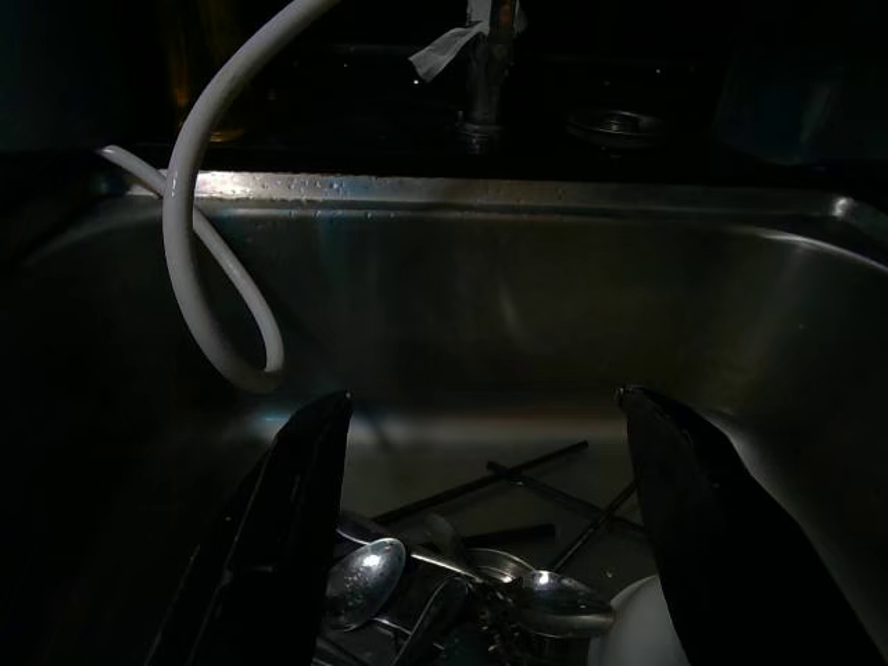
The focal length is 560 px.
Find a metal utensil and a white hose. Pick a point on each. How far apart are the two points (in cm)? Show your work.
Metal utensil: pixel (362, 582), depth ≈ 35.3 cm
White hose: pixel (153, 179), depth ≈ 35.4 cm
Difference across the image ≈ 28.9 cm
Depth difference = 35.4 - 35.3 = 0.1 cm
Straight-line distance = sqrt(difference across the image^2 + depth difference^2) = sqrt(28.9^2 + 0.1^2) = 28.9 cm
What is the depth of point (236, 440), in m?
0.43
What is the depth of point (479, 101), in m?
0.39
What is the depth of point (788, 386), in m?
0.41
